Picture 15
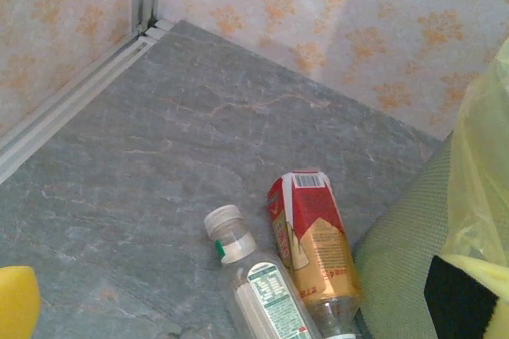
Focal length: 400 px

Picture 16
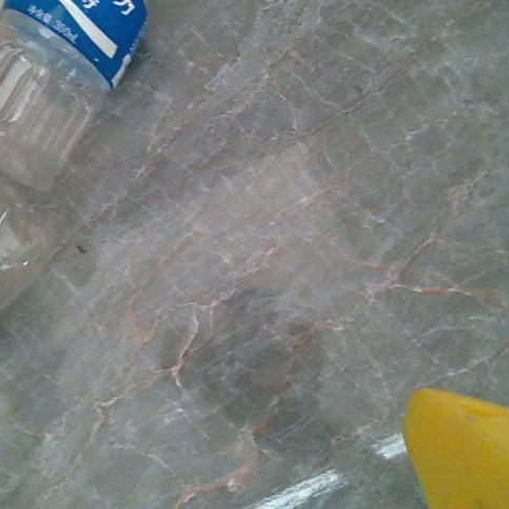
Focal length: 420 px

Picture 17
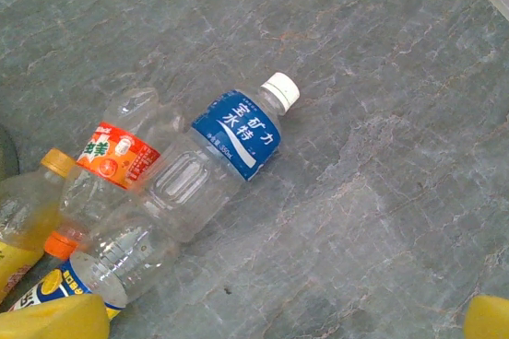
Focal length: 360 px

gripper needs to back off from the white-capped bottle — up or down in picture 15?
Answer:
Up.
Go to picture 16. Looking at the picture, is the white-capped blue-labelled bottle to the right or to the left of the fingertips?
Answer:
Left.
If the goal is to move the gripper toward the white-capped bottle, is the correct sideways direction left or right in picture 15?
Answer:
Right.
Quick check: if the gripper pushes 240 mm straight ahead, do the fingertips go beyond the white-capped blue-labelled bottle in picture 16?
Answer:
Yes.
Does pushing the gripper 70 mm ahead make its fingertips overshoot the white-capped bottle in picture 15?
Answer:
No.
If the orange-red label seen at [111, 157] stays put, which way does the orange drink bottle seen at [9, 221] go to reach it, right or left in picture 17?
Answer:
Right.
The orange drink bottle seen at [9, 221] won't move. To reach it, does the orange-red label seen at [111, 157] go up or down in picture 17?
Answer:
Down.
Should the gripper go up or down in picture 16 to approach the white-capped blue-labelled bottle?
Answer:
Up.
